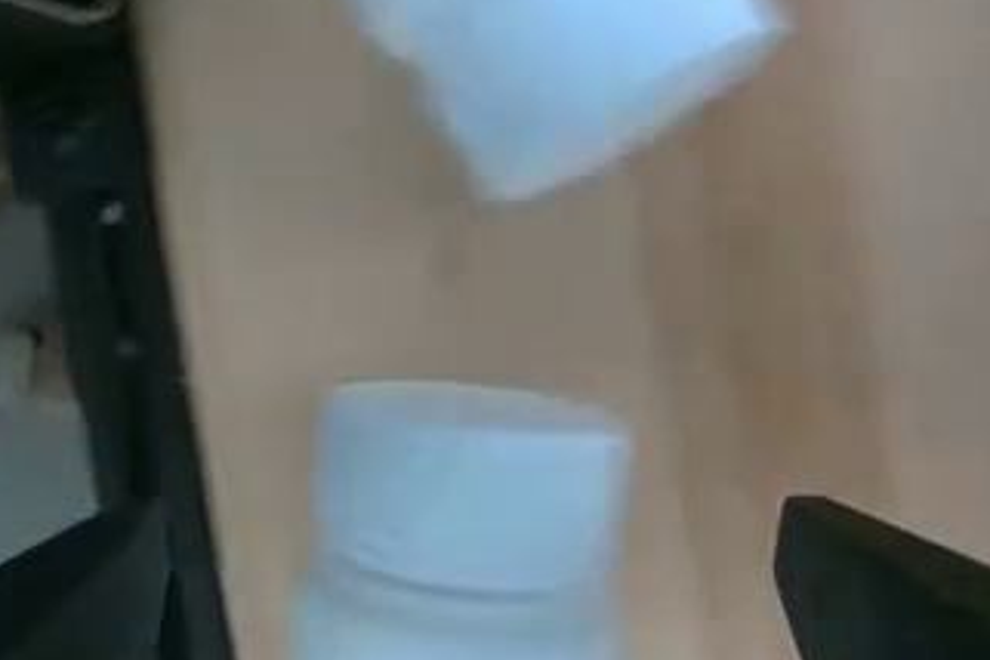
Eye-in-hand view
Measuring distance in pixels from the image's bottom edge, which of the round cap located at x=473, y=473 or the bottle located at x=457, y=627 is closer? The bottle
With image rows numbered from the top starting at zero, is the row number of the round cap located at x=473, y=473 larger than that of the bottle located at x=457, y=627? No
